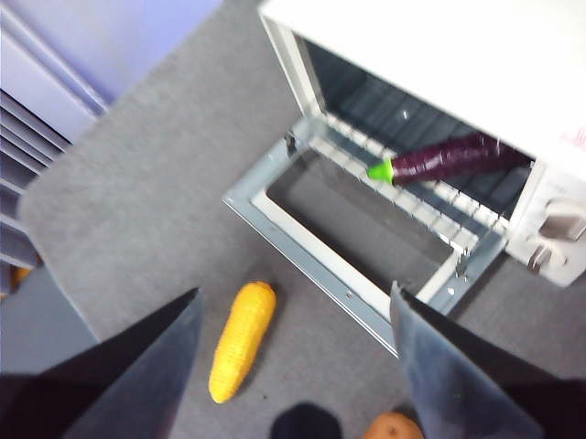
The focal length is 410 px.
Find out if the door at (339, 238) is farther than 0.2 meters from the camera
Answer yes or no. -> yes
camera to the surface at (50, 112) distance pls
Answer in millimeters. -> 1255 millimeters
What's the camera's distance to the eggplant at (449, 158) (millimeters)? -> 387 millimeters
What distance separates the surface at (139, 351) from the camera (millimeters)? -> 87 millimeters
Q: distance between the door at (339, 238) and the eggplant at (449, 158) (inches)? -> 6.7 inches
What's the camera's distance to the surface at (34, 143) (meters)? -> 1.270 meters
